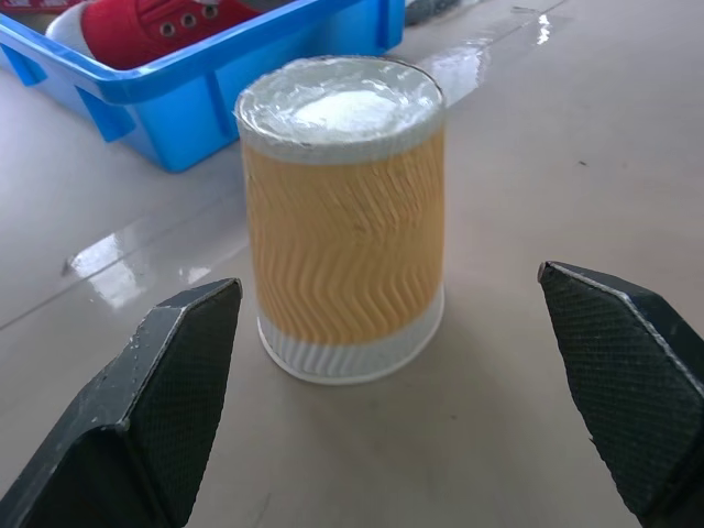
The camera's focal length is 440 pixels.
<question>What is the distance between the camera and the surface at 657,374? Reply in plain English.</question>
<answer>The z-distance from the camera to the surface at 657,374 is 0.064 meters.</answer>
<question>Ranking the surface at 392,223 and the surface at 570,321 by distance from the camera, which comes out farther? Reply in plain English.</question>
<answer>Of the surface at 392,223 and the surface at 570,321, the more distant from the viewpoint is the surface at 392,223.</answer>
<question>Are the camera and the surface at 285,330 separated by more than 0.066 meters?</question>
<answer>Yes.</answer>
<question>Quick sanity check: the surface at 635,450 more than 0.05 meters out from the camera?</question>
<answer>Yes.</answer>
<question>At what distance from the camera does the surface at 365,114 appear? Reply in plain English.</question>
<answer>Seen from the camera, the surface at 365,114 lies at a depth of 0.118 meters.</answer>
